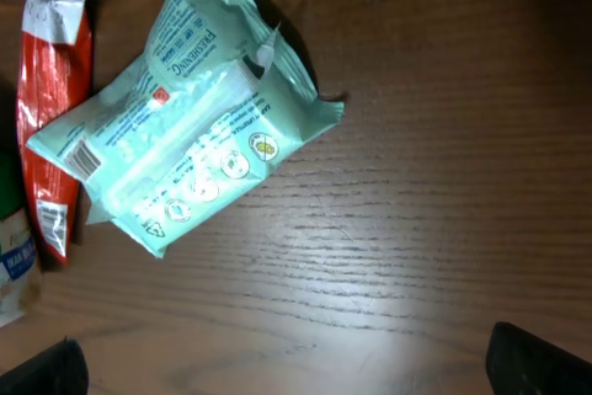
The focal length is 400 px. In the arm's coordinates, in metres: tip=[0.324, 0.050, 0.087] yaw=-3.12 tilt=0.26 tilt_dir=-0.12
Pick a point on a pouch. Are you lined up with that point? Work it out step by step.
Pouch: at (187, 124)
Spot straight below the gripper: (331, 214)
Error right in the picture ≈ -0.053 m
Error up in the picture ≈ 0.043 m
Picture right, in the arm's axes = (cos(yaw), sin(yaw)) = (cos(-3.12), sin(-3.12)) = (-1.000, -0.022)
Picture up, in the arm's axes = (-sin(yaw), cos(yaw)) = (0.022, -1.000)
Move = error right × picture right + error up × picture up = -0.053 × (-1.000, -0.022) + 0.043 × (0.022, -1.000) = (0.054, -0.042) m
Target = tip + move = (0.324, 0.050) + (0.054, -0.042) = (0.378, 0.008) m
Distance to move = √(0.054² + (-0.042)²) = 0.068 m
Lined up (within 0.02 m)? 0.068 ≥ 0.02, so no
